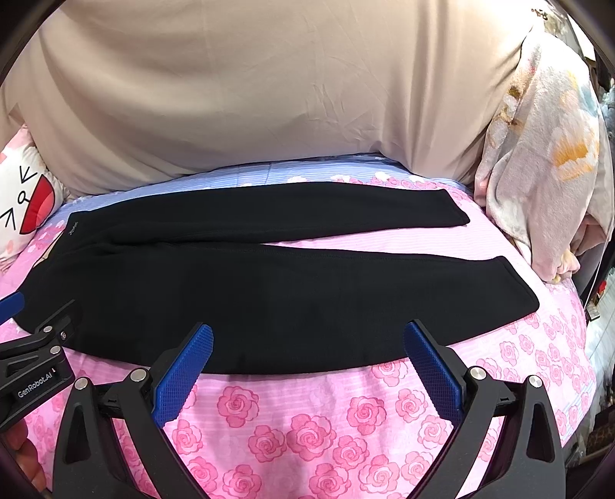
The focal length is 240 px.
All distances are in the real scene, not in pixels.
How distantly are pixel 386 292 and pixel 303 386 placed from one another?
5.48 inches

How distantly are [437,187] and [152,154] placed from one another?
2.197 feet

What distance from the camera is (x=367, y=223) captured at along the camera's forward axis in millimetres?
361

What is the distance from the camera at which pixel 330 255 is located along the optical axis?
0.301 meters

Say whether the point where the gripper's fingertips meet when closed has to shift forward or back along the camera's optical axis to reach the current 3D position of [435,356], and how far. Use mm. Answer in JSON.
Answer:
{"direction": "back", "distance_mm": 51}

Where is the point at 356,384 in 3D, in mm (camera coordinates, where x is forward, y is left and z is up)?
(184, -40, -110)

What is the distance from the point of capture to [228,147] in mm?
427

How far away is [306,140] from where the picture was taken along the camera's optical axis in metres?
0.448

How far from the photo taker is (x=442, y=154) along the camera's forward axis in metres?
0.475

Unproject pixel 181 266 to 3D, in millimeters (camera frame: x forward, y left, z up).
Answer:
(273, 167, -10)

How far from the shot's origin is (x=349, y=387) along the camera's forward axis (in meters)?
0.182

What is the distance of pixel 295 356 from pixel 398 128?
1.631ft

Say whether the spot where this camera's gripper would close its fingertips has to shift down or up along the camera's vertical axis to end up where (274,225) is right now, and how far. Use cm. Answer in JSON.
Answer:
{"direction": "up", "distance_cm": 8.6}

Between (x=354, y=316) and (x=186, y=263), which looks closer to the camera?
(x=354, y=316)

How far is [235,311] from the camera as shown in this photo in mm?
231

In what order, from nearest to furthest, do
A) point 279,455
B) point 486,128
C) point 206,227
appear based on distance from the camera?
point 279,455 → point 206,227 → point 486,128

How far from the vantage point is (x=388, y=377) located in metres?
0.187

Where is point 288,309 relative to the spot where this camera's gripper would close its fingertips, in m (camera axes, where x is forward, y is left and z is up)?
(0.108, 0.024, -0.015)

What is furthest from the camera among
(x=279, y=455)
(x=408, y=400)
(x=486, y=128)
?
(x=486, y=128)

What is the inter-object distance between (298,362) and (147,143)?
0.505 m

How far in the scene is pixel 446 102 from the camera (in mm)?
373

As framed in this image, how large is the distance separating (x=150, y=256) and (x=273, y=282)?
18.8cm

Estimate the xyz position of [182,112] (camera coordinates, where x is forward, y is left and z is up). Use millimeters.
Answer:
(322, 234, 268)

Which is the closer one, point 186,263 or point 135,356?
point 135,356

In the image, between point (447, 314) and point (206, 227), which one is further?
point (206, 227)

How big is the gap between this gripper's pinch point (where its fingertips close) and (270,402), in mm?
99

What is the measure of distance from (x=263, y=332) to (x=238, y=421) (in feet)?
0.292
